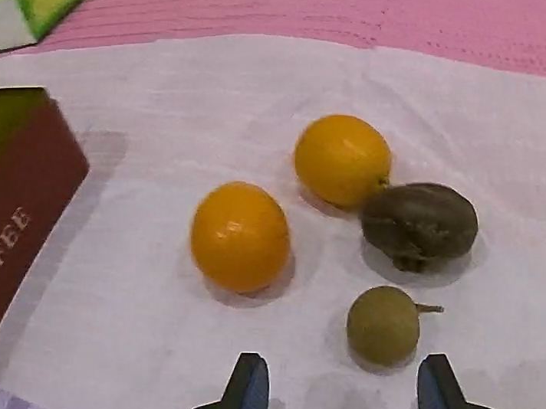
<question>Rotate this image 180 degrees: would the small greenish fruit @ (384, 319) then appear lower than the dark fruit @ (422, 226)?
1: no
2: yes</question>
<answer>1: no</answer>
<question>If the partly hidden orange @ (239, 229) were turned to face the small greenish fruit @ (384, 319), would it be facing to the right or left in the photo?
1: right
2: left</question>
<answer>1: right</answer>
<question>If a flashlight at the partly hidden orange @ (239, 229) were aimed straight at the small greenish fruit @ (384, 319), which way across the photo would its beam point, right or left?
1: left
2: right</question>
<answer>2: right</answer>
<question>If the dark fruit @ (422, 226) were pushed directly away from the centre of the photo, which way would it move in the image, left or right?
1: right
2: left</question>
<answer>1: right</answer>
